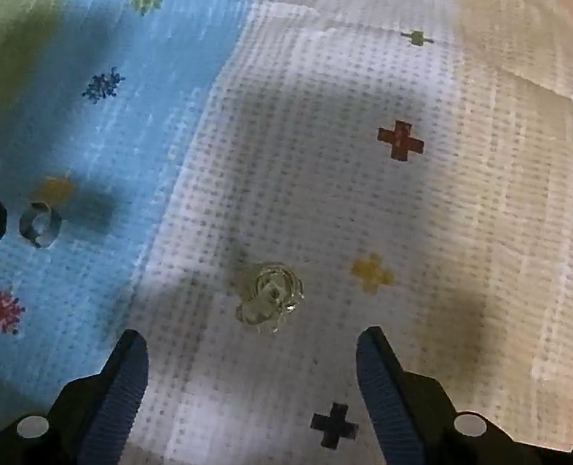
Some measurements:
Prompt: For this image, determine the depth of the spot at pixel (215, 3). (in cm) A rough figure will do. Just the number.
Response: 21

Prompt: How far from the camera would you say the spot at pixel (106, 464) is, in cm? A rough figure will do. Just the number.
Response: 8

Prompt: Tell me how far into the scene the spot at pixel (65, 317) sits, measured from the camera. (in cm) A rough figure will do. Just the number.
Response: 16

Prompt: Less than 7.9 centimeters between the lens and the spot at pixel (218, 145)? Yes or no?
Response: No

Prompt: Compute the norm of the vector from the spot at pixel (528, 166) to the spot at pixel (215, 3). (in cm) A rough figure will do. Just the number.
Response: 17

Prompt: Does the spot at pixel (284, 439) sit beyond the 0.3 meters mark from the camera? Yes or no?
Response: No

